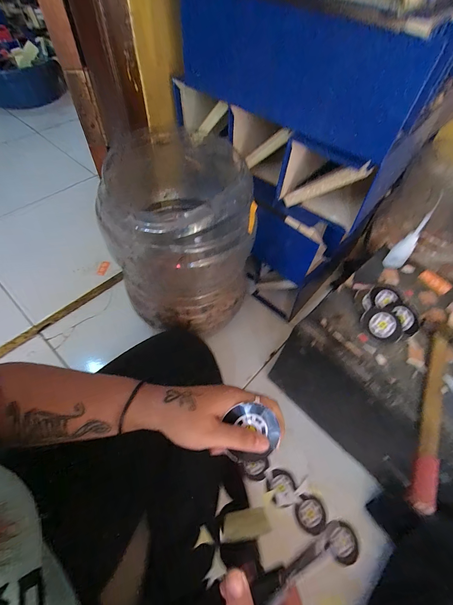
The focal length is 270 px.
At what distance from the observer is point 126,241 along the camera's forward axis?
1.159ft

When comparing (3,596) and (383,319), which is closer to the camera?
(3,596)

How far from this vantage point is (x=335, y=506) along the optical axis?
1.442 ft

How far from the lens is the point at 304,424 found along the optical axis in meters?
0.507

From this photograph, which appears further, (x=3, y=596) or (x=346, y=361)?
(x=346, y=361)

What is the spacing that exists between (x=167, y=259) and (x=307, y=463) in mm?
416

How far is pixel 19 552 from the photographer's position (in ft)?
0.565

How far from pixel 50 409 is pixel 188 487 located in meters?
0.263

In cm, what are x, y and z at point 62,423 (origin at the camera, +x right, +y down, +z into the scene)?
(-15.8, 11.6, 26.4)

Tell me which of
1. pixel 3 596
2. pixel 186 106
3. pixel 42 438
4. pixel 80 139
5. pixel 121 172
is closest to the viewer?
pixel 3 596

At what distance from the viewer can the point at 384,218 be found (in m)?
0.689

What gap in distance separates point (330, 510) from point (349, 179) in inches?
19.95

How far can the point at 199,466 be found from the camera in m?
0.436

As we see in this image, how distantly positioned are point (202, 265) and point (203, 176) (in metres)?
0.233

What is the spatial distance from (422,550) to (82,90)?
0.894m

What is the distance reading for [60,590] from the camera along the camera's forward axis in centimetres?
25.9

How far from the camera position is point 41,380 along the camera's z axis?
0.285 metres

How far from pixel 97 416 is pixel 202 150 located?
438 millimetres

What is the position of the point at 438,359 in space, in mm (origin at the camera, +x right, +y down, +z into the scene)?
(282, 76, 364)

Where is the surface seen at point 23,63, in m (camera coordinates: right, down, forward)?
(-0.716, -0.841, 0.965)

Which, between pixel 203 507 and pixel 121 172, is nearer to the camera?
pixel 203 507

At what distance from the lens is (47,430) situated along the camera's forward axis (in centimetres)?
26.6

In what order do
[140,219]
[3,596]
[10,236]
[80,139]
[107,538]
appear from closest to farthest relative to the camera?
[3,596] < [140,219] < [107,538] < [80,139] < [10,236]
